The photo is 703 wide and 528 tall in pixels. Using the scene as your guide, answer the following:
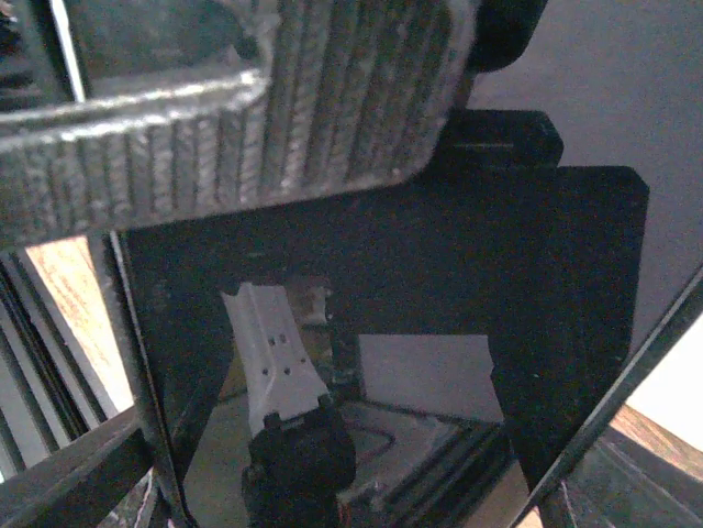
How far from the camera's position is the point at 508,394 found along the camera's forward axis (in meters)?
0.072

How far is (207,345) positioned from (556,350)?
5.3cm

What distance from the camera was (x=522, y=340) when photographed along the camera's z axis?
6.6 centimetres

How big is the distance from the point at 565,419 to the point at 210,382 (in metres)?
0.058

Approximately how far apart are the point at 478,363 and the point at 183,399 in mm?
48

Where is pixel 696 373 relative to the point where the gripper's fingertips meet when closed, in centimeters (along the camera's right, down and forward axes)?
(23.9, 4.1, 19.8)

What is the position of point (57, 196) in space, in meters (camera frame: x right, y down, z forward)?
(-0.024, -0.006, 0.035)

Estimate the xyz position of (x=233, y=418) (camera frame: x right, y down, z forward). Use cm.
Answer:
(-2.0, 2.6, 7.2)

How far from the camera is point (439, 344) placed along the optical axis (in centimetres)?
6.6

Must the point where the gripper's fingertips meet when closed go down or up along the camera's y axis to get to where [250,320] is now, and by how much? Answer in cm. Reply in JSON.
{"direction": "up", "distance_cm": 2.6}

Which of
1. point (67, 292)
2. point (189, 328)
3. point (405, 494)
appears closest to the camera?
point (189, 328)

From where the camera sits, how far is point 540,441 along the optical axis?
0.069 m

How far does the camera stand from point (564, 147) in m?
0.053

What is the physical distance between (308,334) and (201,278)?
0.017 metres

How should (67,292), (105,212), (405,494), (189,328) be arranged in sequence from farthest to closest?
(67,292), (405,494), (189,328), (105,212)

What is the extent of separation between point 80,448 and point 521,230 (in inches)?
2.76

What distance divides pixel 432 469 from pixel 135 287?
0.062 meters

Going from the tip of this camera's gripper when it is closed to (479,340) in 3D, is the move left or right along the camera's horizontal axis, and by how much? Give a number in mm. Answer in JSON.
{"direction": "right", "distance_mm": 18}

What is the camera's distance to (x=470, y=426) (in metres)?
0.076

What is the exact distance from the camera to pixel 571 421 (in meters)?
0.070

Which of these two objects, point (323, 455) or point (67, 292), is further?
point (67, 292)

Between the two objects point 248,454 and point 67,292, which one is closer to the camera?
point 248,454

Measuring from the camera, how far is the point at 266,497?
8.3 centimetres

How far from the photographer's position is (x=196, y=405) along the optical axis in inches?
2.80

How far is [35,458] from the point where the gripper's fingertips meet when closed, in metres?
0.393

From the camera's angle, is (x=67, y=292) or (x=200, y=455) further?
(x=67, y=292)

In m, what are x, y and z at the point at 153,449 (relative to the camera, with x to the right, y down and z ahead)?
(-0.031, 0.030, 0.068)
